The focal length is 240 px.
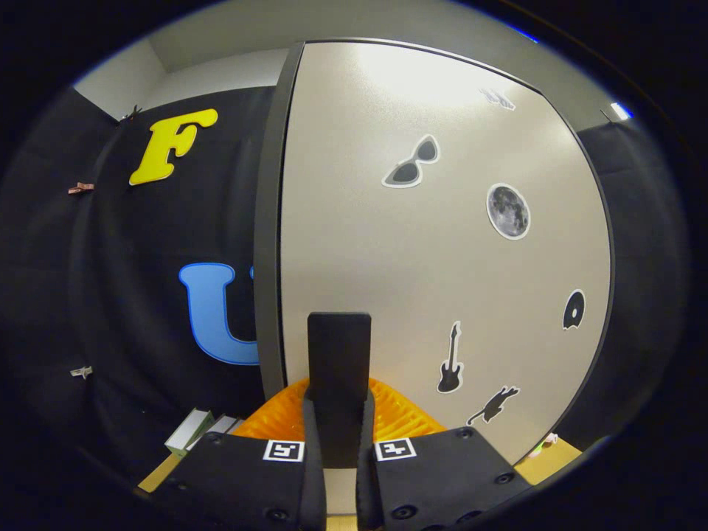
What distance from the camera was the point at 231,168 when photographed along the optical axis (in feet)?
1.871

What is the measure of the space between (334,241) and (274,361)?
0.298ft

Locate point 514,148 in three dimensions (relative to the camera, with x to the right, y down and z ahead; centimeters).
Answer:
(14.5, -12.1, 15.5)

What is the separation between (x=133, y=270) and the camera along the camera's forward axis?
48.9cm

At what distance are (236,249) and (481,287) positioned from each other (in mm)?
562

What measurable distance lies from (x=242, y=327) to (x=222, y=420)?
0.271 metres

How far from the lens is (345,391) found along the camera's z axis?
103 millimetres

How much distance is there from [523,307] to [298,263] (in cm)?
17.1

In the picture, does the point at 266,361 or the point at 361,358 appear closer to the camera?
the point at 361,358

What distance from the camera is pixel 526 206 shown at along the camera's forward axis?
15.4 cm

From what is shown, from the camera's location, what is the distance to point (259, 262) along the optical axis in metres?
0.133

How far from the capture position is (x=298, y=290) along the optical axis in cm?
13.7

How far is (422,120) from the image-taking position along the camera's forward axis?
14.7 centimetres

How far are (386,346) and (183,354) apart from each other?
647 millimetres

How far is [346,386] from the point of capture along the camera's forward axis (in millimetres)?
104

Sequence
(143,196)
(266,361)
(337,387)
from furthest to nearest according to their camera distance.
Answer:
(143,196) → (266,361) → (337,387)

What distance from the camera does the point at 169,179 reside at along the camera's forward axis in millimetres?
528

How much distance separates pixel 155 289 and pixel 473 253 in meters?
0.729

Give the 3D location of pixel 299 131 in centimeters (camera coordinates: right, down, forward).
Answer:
(-3.5, -10.5, 13.8)

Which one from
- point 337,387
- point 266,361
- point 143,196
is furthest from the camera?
point 143,196

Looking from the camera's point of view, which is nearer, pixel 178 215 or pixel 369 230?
pixel 369 230

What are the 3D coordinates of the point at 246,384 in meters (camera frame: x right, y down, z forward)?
(-0.280, 0.360, 0.520)

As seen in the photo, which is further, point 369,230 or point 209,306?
point 209,306
